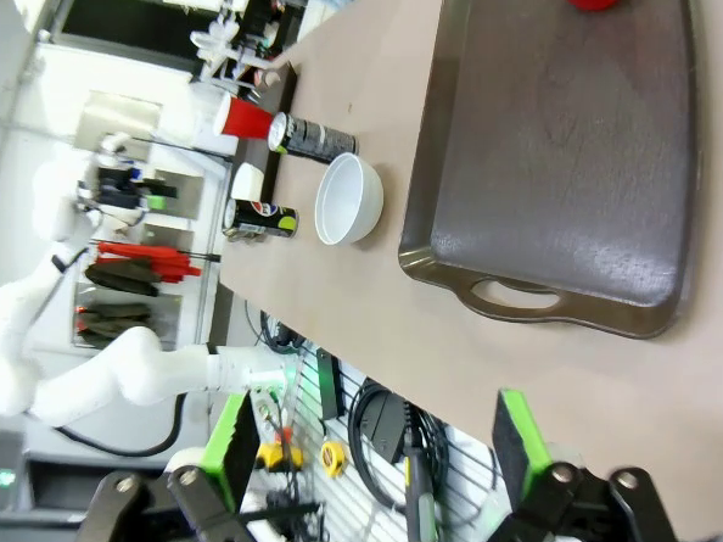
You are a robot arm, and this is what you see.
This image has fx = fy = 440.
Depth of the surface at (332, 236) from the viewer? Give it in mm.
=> I'd say 554 millimetres.
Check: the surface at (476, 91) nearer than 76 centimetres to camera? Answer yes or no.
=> Yes.
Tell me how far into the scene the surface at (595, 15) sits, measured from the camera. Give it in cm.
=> About 28.8 centimetres from the camera.
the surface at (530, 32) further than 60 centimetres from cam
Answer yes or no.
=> No.
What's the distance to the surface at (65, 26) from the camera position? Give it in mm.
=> Depth: 2965 millimetres.
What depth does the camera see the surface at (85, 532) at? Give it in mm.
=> Estimated at 71 millimetres.
